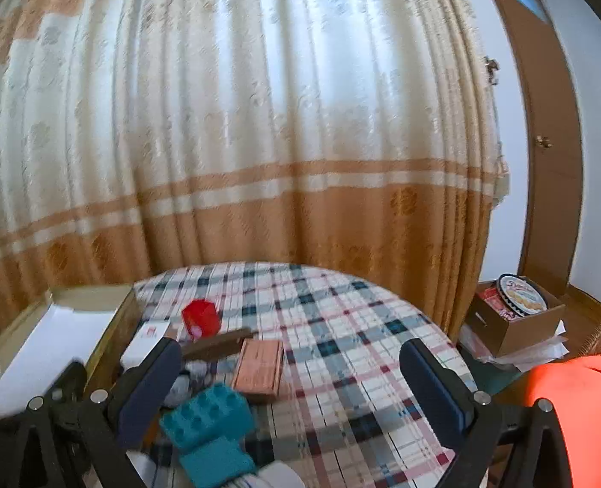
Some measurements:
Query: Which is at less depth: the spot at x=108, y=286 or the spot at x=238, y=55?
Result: spot at x=108, y=286
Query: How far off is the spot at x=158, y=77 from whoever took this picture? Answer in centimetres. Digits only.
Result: 42.0
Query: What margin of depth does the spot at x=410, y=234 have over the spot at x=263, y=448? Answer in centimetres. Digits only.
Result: 54.8
